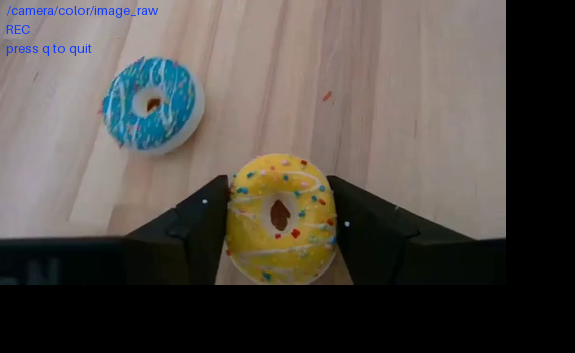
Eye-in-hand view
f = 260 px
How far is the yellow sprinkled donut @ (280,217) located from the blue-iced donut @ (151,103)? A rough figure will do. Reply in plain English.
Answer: A straight line from the yellow sprinkled donut @ (280,217) to the blue-iced donut @ (151,103) would be 75mm long.
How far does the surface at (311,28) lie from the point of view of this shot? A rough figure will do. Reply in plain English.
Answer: The surface at (311,28) has a depth from the camera of 132mm.
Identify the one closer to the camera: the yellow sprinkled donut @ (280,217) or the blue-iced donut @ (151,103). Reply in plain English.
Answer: Out of the yellow sprinkled donut @ (280,217) and the blue-iced donut @ (151,103), closest to the camera is the yellow sprinkled donut.
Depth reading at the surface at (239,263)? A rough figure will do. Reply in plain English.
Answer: In this image, the depth of the surface at (239,263) is roughly 90mm.
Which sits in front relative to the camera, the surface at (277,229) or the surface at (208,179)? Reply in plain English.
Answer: Of the surface at (277,229) and the surface at (208,179), the lower depth value goes to the surface at (277,229).
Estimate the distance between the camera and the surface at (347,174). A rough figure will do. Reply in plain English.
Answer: Seen from the camera, the surface at (347,174) lies at a depth of 109mm.
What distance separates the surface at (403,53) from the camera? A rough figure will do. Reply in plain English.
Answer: Measured from the camera, the surface at (403,53) is 120mm away.
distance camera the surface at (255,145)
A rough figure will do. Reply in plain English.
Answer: The camera sees the surface at (255,145) at a depth of 118mm.
